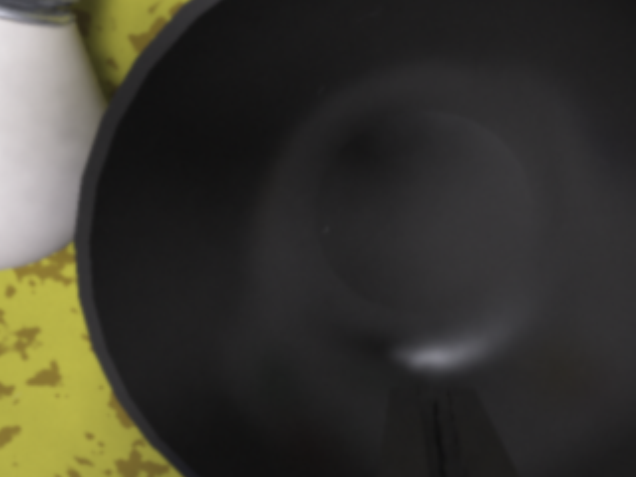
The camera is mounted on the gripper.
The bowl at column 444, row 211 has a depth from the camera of 16 cm.
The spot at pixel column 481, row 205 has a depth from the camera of 16 cm.
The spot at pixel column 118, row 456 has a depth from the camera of 21 cm.
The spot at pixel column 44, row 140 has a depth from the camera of 12 cm.
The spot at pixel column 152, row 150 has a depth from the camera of 13 cm.
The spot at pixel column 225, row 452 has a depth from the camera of 16 cm.
